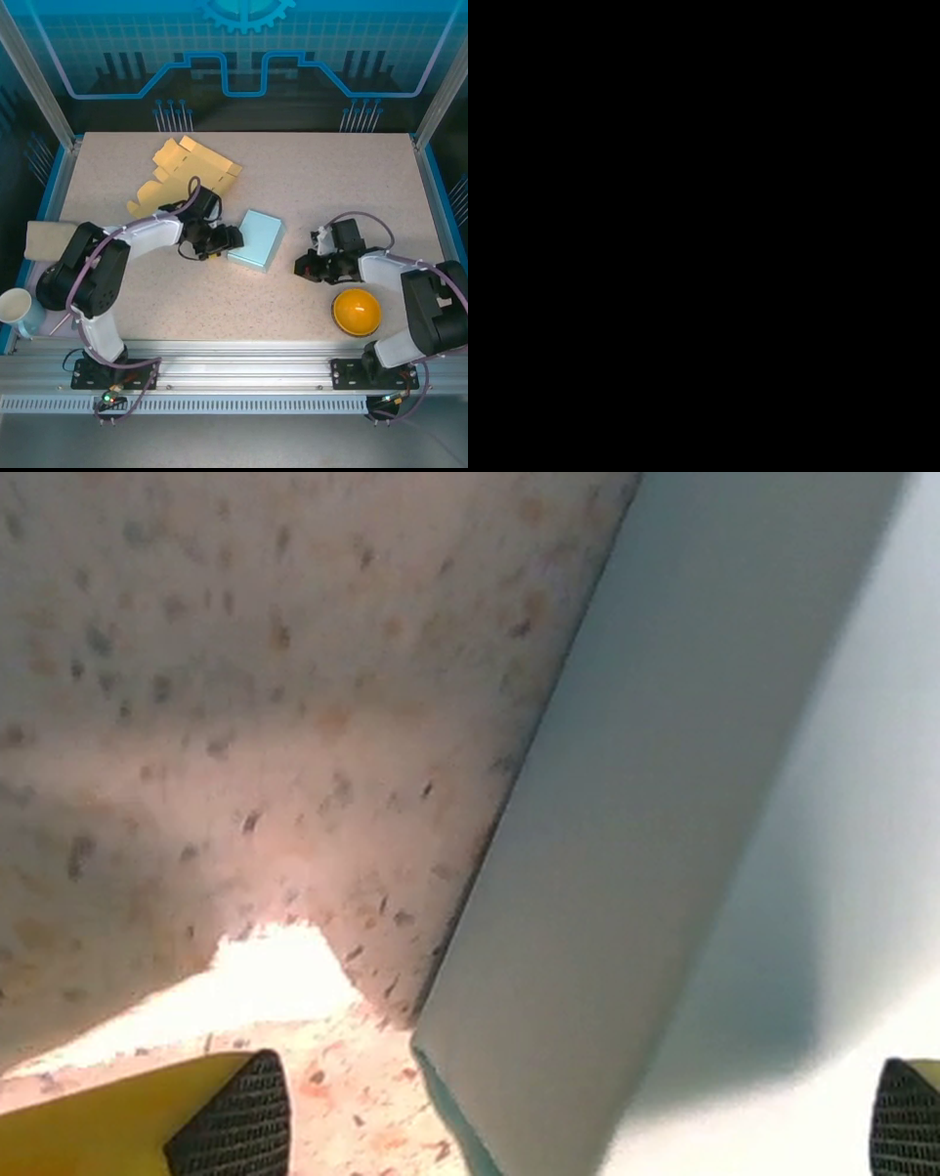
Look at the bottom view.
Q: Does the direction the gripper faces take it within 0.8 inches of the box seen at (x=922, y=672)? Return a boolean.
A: False
